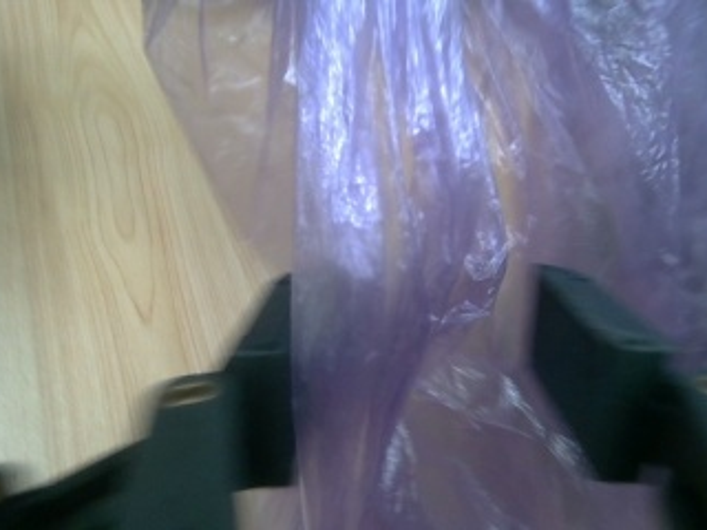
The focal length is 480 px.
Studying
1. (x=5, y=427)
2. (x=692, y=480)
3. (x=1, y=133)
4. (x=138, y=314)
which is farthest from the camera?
(x=1, y=133)

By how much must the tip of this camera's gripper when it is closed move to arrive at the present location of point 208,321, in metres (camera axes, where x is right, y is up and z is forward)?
(-0.084, -0.020, 0.118)

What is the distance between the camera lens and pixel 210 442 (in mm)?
56

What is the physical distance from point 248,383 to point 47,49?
351 mm

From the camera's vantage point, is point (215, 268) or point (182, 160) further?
point (182, 160)

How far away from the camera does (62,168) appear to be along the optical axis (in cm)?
26.6

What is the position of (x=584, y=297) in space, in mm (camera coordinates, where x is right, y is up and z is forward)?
(42, -6, 85)

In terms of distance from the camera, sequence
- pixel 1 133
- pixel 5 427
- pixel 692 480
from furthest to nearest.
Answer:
pixel 1 133 > pixel 5 427 > pixel 692 480

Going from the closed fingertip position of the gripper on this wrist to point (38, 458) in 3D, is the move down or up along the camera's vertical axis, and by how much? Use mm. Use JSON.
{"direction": "down", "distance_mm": 64}

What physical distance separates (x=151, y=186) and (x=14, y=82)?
113mm

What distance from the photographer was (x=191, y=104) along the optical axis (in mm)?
317

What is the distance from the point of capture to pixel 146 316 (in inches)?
8.82

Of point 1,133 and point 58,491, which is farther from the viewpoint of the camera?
point 1,133

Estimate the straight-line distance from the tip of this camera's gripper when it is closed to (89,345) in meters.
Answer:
0.163

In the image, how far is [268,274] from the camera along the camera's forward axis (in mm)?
255

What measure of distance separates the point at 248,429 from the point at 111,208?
0.222 meters

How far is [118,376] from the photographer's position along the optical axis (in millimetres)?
205

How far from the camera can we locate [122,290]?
0.753ft

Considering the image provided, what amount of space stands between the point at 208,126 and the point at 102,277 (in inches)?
4.85

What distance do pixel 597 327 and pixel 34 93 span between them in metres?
0.336

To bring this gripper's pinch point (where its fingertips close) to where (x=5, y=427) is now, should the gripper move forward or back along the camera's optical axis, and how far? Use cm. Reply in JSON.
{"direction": "forward", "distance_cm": 7.3}

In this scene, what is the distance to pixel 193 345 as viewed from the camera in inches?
8.68

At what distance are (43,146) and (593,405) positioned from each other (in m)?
0.298

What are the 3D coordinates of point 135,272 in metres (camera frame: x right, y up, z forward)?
(-0.104, -0.004, 0.237)

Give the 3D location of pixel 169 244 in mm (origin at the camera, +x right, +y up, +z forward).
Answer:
(-94, 11, 252)

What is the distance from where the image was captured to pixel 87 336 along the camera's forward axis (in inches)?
8.34

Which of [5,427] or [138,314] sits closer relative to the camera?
[5,427]
